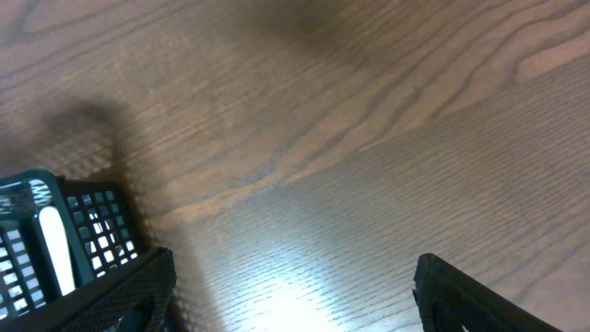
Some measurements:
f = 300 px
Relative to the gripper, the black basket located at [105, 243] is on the left.
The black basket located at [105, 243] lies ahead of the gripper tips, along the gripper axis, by 11.8 centimetres.
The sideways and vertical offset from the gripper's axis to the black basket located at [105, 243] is 15.1 centimetres to the left and 8.6 centimetres down.
